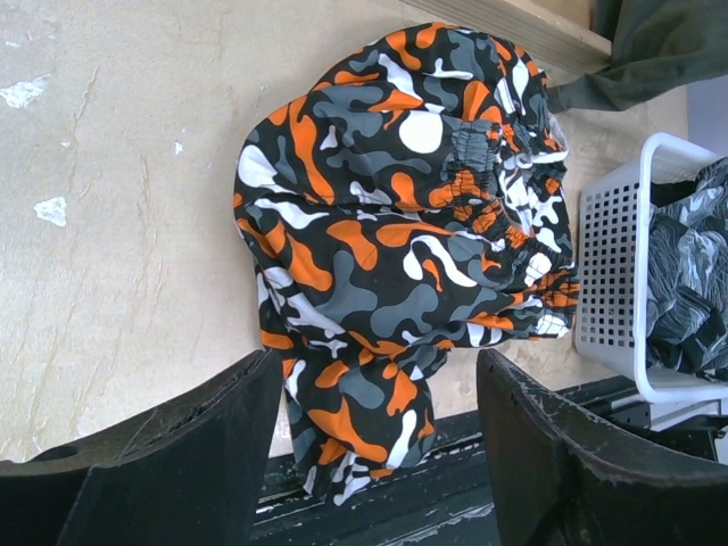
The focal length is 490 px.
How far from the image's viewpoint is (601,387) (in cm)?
56.0

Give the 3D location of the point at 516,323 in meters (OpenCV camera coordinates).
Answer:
(0.113, 0.037, 0.352)

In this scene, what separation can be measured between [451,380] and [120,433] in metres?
0.396

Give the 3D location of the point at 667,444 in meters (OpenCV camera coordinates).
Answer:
(0.289, 0.163, 0.439)

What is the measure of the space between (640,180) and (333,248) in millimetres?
314

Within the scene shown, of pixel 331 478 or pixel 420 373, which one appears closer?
pixel 331 478

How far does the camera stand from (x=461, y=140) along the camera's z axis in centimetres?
32.0

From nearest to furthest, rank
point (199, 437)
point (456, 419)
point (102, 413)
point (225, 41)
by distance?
point (199, 437), point (102, 413), point (225, 41), point (456, 419)

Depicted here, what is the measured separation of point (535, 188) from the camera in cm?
47.6

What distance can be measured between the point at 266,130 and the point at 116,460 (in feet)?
0.991

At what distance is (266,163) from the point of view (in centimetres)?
33.7

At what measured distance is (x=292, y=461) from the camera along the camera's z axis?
0.378 m

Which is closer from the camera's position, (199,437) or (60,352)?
(199,437)

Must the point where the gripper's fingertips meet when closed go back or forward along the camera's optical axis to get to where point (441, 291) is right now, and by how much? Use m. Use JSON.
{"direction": "forward", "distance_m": 0.146}

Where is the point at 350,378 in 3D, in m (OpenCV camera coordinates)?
(-0.009, 0.078, 0.364)

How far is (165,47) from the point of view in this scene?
1.120 ft

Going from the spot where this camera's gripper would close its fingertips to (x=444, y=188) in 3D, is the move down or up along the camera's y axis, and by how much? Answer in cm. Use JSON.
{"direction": "up", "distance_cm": 8.4}

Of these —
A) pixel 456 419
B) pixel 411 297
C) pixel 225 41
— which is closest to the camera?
pixel 411 297

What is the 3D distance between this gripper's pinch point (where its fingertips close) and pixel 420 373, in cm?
27.9

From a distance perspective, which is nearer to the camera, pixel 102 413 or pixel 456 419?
pixel 102 413

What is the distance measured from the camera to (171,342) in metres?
0.339

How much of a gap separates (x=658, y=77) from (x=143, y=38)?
440 millimetres

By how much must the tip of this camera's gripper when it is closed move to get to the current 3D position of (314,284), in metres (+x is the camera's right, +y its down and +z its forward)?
(-0.035, -0.019, 0.161)

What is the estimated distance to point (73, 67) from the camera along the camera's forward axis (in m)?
0.316

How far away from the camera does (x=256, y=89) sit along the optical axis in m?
0.371

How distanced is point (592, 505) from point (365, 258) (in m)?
0.257

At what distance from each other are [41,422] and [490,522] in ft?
1.257
